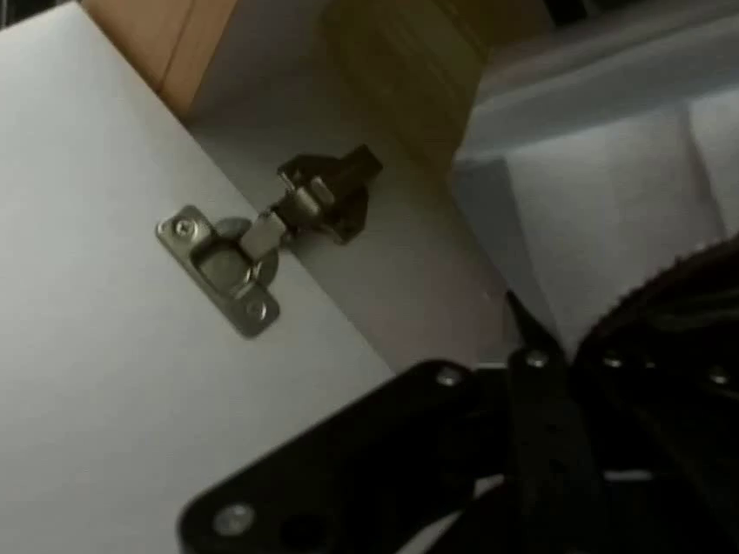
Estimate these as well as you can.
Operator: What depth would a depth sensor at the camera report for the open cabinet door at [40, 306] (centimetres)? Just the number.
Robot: 25.8
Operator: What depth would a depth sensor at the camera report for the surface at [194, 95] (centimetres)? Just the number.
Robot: 28.6
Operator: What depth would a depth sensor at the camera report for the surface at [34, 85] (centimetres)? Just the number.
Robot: 27.7
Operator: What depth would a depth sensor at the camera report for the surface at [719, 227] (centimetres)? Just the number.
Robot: 11.5
